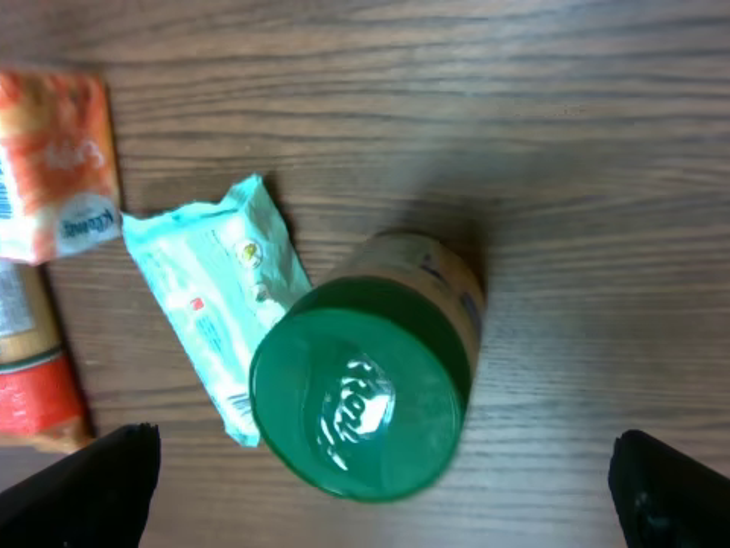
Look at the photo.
From the camera, how far is the spot at 336,204 (inches)?
approximately 8.4 in
Does the spot at 488,261 lie farther from the camera than the spot at 403,466? (yes/no)
yes
Measured from the camera, is the spot at 437,116 farther than the spot at 396,349? (yes/no)
yes
Work out how far the spot at 347,486 is from the camera's viewpoint. (in inches)
approximately 5.8 in
What depth does the camera see the spot at 613,28 at (inches)?
approximately 6.4 in
Tell me the distance between the spot at 396,349 and the spot at 347,486. (in inches)
approximately 1.9 in
